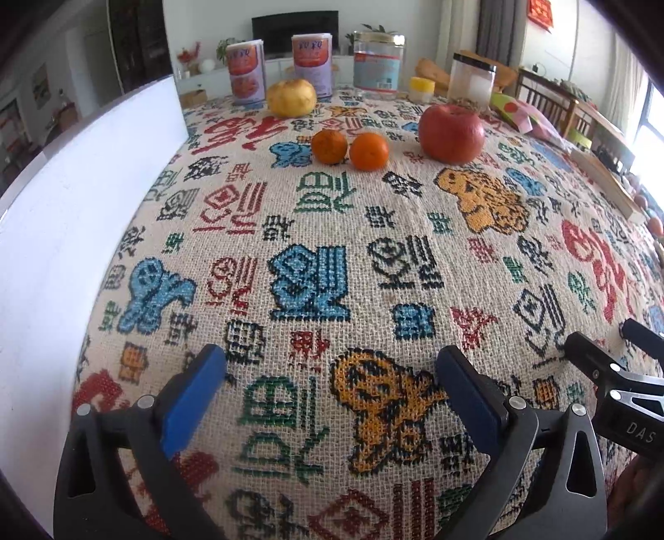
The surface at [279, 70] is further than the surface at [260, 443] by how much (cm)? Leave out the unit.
180.0
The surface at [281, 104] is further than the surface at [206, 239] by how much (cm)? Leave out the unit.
10.8
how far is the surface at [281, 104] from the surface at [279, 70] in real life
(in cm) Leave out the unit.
244.8
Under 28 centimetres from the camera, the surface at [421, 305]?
Yes
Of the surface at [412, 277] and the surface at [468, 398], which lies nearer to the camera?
surface at [468, 398]
